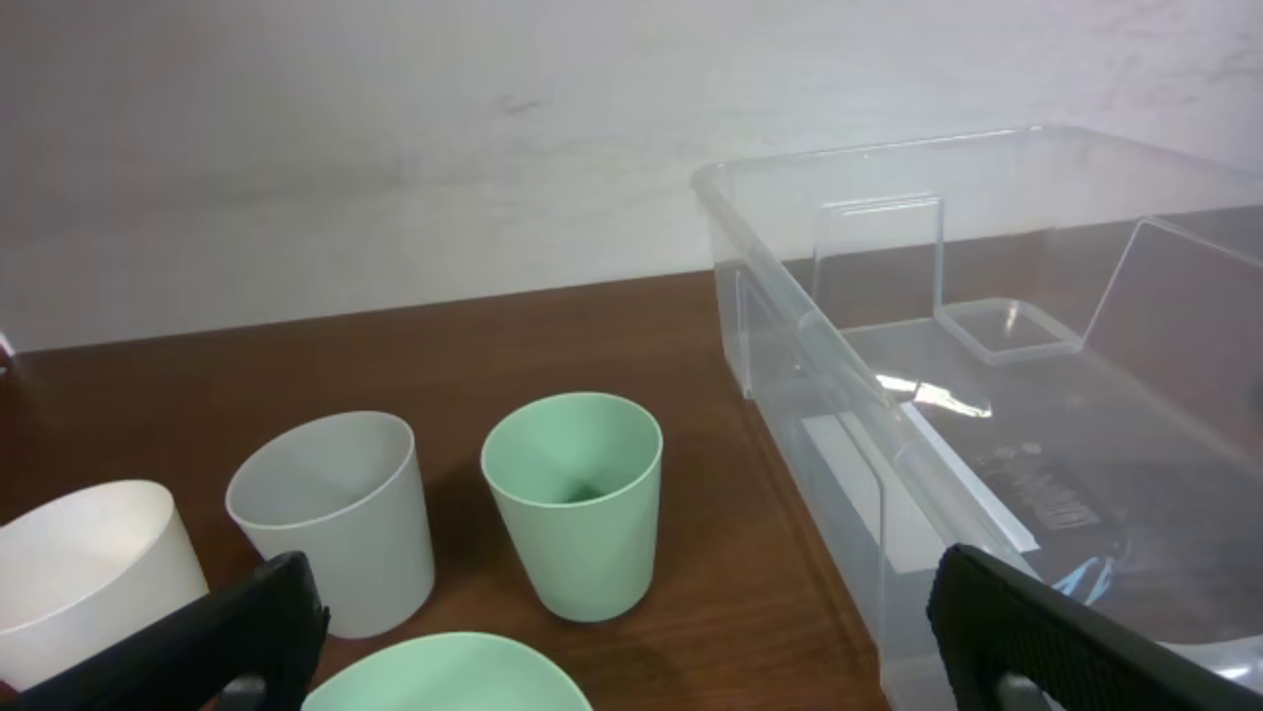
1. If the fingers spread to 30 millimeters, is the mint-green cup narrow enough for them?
No.
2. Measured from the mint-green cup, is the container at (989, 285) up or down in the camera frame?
Up.
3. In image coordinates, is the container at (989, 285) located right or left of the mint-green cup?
Right.
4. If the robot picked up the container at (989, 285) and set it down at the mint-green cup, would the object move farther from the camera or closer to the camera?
Closer.
